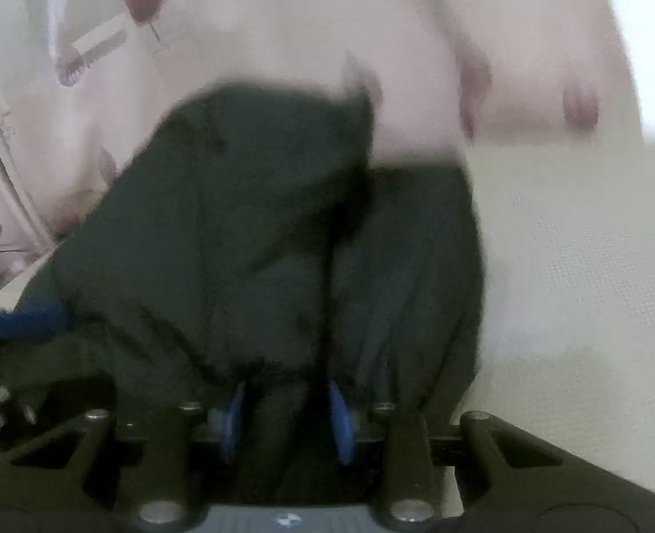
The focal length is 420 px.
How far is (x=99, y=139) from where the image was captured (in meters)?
0.629

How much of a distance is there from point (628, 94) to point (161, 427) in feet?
1.927

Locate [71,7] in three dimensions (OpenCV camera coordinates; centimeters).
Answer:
(-38.8, -41.7, 49.3)

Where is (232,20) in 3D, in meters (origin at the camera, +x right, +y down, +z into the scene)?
(-0.108, -0.296, 0.445)

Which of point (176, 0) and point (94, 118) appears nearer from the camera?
point (176, 0)

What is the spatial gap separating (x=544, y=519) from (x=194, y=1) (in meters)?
0.566

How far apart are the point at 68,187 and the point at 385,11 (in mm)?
624

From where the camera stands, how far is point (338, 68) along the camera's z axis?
461mm

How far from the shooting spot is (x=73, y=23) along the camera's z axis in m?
0.509

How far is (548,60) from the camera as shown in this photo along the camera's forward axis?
419 millimetres

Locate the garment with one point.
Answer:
[236, 224]

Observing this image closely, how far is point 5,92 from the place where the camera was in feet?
1.913

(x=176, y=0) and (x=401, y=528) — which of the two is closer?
(x=401, y=528)

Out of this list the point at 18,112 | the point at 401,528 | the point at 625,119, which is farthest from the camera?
the point at 18,112

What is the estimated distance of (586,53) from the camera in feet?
1.309

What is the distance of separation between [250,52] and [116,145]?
1.020 feet

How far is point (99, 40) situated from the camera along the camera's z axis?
52.1cm

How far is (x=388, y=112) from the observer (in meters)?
0.496
